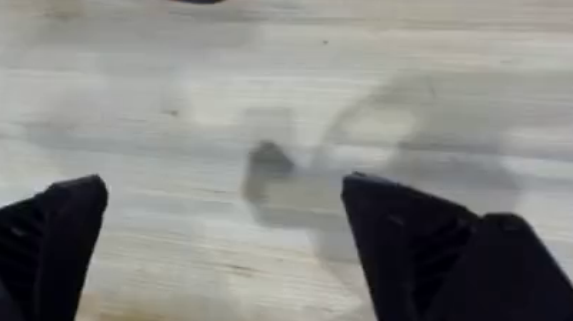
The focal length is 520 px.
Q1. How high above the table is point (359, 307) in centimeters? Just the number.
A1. 0.0

